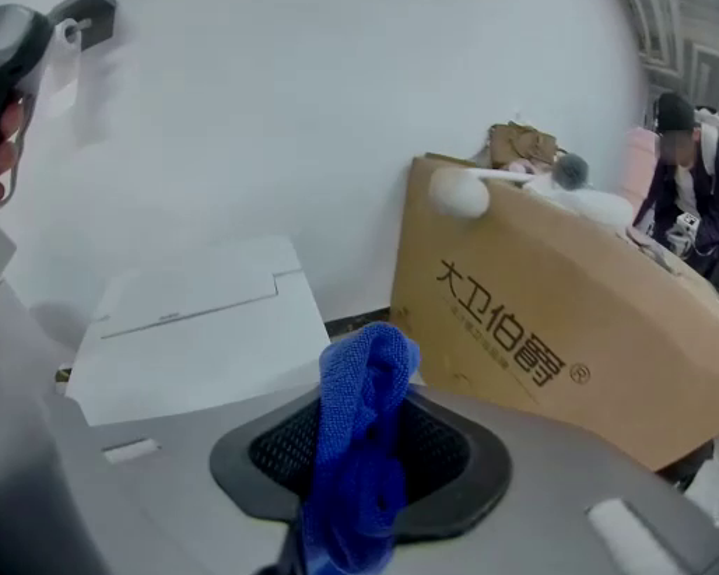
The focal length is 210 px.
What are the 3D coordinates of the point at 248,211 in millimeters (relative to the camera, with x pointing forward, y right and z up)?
(510, -300, 199)

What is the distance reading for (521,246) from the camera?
30.5 cm

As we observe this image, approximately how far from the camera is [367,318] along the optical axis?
912 mm

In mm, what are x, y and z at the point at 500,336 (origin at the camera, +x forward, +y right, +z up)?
(384, 288, -105)

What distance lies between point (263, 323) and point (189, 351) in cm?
10.6

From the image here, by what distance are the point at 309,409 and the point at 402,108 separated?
0.68m

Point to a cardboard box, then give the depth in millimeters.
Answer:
[558,321], 261 millimeters

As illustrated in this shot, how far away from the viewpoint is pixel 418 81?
421 mm

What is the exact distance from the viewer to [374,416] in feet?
0.29

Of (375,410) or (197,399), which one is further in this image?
(197,399)

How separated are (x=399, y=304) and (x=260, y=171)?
2.109 feet

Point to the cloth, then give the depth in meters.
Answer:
(368, 374), 0.094 meters

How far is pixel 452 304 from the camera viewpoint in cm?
51.3

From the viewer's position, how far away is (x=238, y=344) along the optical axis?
24.5cm

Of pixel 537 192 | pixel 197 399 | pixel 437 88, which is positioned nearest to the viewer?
pixel 197 399

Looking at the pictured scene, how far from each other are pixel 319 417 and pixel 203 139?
0.60m

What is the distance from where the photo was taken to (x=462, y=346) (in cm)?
50.5

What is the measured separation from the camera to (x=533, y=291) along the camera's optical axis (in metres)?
0.30

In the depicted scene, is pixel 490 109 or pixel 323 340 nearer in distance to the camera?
pixel 323 340
